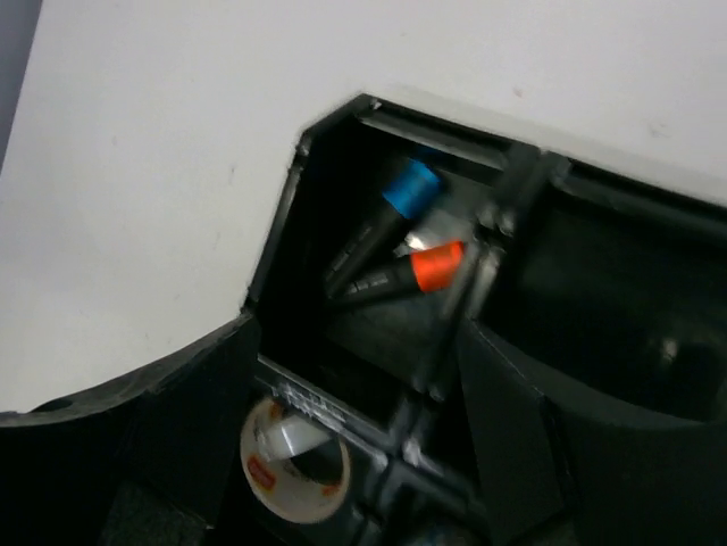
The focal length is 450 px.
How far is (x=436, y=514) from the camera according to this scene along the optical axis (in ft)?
0.793

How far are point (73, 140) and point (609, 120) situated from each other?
46.6 centimetres

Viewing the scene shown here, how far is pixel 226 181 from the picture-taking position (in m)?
0.363

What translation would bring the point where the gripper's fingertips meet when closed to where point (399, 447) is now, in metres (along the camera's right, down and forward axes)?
(0.019, 0.072, 0.079)

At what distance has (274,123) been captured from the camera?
34.5 centimetres

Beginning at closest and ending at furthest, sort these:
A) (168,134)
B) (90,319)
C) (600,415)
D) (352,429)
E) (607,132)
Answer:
(600,415)
(352,429)
(607,132)
(168,134)
(90,319)

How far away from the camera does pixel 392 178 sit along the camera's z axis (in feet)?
0.980

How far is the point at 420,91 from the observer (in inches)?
11.86

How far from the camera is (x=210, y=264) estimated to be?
0.371 m

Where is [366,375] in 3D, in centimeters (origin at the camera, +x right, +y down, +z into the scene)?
(-0.5, 6.8, 28.8)

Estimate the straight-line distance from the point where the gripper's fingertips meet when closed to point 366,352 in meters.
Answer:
0.169

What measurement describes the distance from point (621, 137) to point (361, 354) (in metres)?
0.213

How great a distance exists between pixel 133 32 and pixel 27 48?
16.5cm

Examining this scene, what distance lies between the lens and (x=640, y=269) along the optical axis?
0.253 m

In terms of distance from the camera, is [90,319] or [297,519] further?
[90,319]

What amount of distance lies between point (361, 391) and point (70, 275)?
1.133 feet

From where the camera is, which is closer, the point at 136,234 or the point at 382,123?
the point at 382,123

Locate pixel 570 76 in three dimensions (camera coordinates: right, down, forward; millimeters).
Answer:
(119, -116, 267)

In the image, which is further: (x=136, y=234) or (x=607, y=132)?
(x=136, y=234)

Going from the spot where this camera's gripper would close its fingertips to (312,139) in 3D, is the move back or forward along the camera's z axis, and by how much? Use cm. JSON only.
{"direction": "forward", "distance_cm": 9.7}

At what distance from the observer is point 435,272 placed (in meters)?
0.278

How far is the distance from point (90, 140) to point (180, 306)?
7.50 inches

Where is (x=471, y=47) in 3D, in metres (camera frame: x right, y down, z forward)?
(0.064, -0.145, 0.288)

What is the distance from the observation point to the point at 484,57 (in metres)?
0.285

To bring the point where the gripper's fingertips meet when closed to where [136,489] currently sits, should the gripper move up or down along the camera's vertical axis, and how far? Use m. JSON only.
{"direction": "down", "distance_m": 0.018}

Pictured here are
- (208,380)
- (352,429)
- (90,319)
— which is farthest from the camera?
(90,319)

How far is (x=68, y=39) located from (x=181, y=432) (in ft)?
1.632
